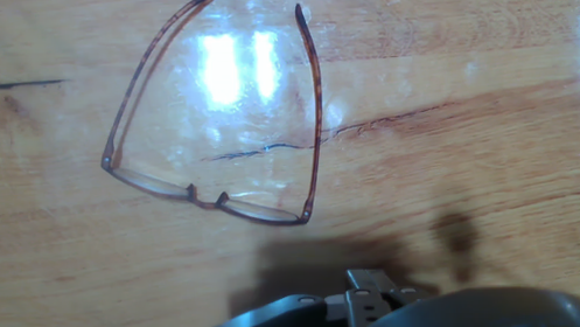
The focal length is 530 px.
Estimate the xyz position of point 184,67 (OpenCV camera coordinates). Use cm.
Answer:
(-6.8, -6.3, 34.2)

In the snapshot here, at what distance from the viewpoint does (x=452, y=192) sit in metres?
0.35

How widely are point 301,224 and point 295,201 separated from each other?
1.6 centimetres

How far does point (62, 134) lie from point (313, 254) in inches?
7.13

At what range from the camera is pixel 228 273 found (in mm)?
348

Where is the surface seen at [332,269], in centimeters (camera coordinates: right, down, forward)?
(2.8, 7.0, 35.2)

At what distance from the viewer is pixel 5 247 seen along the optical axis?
1.112 ft

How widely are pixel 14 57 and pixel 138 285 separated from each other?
0.548 ft

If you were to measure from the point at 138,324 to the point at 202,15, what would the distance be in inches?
8.11

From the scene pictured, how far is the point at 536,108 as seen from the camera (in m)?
0.35

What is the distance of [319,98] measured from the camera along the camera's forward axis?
13.66 inches

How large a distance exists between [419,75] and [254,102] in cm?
11.0

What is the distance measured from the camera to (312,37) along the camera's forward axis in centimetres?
34.5

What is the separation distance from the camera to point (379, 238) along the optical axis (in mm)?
353

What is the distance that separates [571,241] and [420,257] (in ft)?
0.33

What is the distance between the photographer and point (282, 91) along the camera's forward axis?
34.6 centimetres

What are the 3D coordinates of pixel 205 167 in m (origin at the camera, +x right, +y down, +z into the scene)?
(-0.055, 0.003, 0.345)

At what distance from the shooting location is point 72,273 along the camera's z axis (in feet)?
1.12
